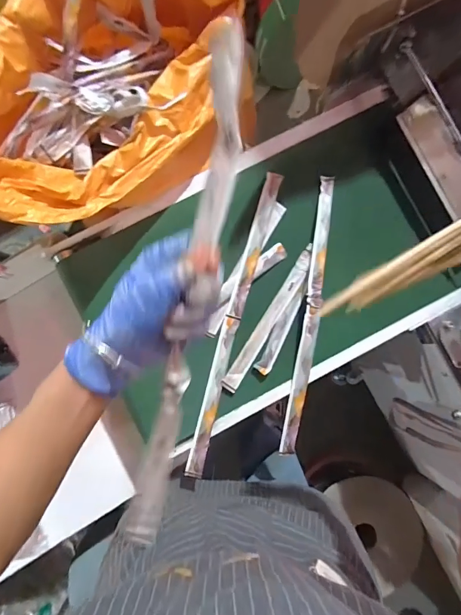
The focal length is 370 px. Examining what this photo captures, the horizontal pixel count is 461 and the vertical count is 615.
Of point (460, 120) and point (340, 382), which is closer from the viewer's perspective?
point (460, 120)

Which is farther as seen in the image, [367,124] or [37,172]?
[367,124]

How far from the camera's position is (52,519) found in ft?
2.529

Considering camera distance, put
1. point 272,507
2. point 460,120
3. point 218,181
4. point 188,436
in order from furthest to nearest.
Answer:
1. point 460,120
2. point 188,436
3. point 272,507
4. point 218,181

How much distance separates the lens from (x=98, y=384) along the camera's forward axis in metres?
0.276

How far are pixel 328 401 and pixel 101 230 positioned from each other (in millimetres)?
989

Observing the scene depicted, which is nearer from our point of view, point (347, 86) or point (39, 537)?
point (347, 86)

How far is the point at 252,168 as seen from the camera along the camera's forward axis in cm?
67.3

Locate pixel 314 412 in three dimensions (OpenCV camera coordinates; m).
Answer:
(0.311, 0.386, 1.348)

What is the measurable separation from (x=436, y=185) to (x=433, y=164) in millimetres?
36

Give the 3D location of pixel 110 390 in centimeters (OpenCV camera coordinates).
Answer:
(-9.2, 6.4, 28.3)

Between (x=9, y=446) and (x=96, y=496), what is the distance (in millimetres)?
641

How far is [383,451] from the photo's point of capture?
117.5 cm

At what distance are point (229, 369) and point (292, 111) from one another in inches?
18.35

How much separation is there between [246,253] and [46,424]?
451 millimetres

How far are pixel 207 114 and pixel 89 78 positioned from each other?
0.194 meters

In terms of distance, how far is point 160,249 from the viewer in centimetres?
27.9

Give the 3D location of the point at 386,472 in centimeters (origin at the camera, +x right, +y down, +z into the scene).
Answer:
(49.8, 52.6, 116.8)

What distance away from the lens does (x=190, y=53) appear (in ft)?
2.020

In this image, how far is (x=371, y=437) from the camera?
120.4cm

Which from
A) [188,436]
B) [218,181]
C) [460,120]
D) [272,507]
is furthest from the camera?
[460,120]

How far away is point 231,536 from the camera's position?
0.405m

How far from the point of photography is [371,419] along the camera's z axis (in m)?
1.201
